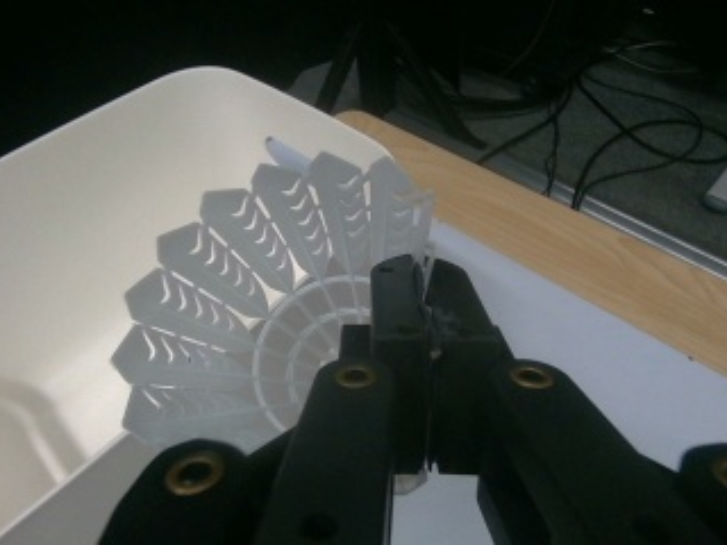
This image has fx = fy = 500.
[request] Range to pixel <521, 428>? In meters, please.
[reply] 0.06 m
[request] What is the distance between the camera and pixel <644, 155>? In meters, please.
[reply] 1.36 m
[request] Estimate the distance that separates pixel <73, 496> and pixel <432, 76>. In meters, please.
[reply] 1.46 m
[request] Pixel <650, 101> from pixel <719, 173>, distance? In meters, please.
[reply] 0.35 m
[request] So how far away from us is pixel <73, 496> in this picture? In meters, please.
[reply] 0.16 m
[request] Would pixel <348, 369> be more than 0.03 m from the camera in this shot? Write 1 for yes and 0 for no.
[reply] 1
